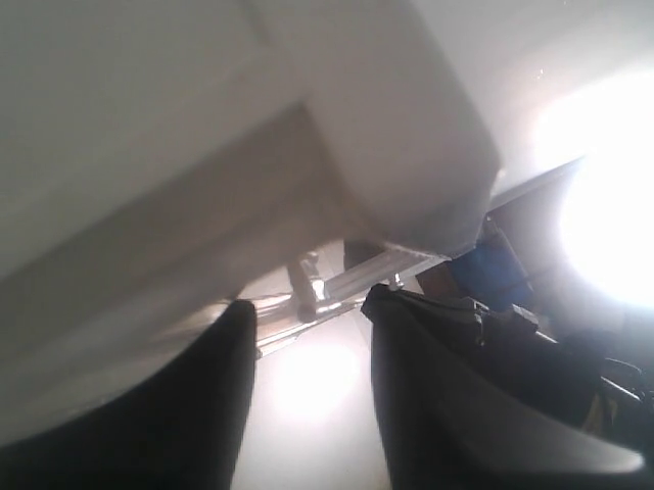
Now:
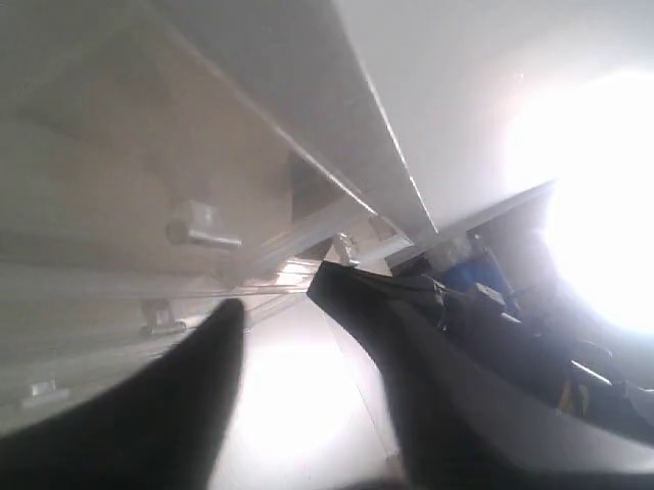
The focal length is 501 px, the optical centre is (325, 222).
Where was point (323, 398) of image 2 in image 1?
[355, 394]
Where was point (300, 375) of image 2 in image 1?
[334, 373]
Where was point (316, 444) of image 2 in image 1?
[352, 439]
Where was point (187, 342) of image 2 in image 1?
on the gripper
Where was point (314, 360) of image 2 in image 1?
[344, 358]
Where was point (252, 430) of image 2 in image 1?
[297, 430]
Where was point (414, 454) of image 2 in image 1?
on the gripper
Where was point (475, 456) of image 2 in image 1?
on the gripper
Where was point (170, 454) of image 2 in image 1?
on the gripper
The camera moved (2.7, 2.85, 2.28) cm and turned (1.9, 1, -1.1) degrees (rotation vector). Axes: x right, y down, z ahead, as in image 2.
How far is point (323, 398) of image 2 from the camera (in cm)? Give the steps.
Same point in image 1: (355, 394)
Lens distortion: small
With the camera's turn undone = (355, 394) rotated by (-1.9, -1, 1.1) degrees = (343, 413)
Parallax in x = 343 − 323 = 20 px
Pixels from centre = 343 − 325 = 18 px
Depth = (focal length × move right − pixels from centre × move ahead) ÷ parallax = (501 × 2.7 − 18 × 2.28) ÷ 20 = (1352.7 − 41.04) ÷ 20 = 1311.66 ÷ 20 = 65.6 cm
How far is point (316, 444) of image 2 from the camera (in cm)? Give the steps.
Same point in image 1: (352, 439)
Lens distortion: small
With the camera's turn undone = (352, 439) rotated by (-1.9, -1, 1.1) degrees = (339, 459)
Parallax in x = 339 − 316 = 23 px
Pixels from centre = 339 − 325 = 14 px
Depth = (focal length × move right − pixels from centre × move ahead) ÷ parallax = (501 × 2.7 − 14 × 2.28) ÷ 23 = (1352.7 − 31.92) ÷ 23 = 1320.78 ÷ 23 = 57.4 cm
